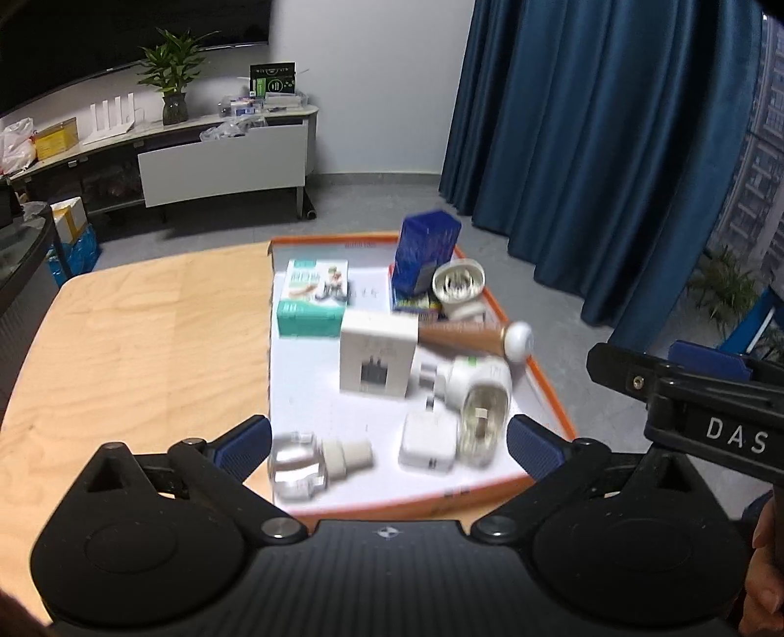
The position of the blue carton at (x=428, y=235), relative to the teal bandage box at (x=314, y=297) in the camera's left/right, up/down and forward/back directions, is 4 inches right, 2 inches up and 0 inches back.
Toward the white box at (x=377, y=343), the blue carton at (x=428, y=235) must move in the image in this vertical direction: down.
